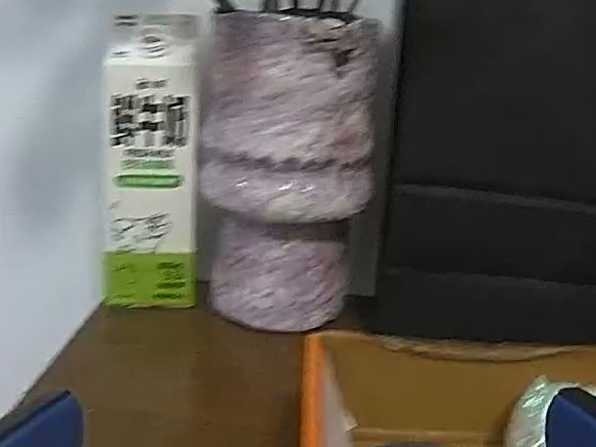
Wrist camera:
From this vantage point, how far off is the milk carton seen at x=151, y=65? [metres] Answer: 0.531 metres from the camera.
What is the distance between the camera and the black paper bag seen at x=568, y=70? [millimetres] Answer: Somewhere near 491 millimetres.
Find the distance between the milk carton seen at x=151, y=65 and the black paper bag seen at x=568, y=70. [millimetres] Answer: My estimate is 306 millimetres.
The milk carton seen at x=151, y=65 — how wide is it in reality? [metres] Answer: Somewhere near 0.070 metres.
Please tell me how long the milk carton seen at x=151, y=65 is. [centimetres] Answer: About 23.4 centimetres, I think.
